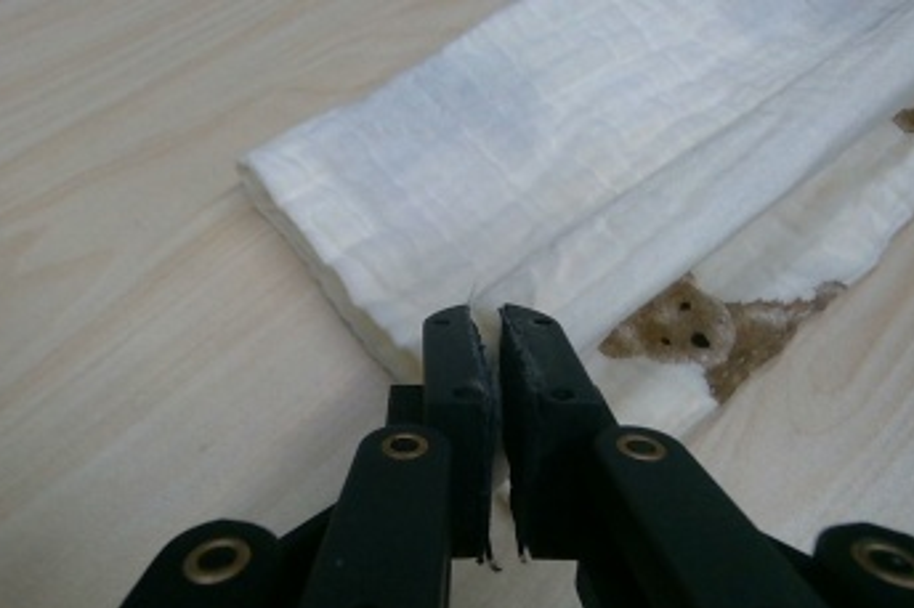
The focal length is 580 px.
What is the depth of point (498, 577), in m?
0.13
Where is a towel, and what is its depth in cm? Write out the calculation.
Pixel: (628, 142)
Edges: (269, 217), (907, 217)
Apparent size = 907 - 269 = 638 px
Physical size ≈ 19.2 cm
Depth = focal length · physical size / apparent size = 580 · 19.2 / 638 = 17.5 cm
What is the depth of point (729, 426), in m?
0.14
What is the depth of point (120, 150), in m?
0.18
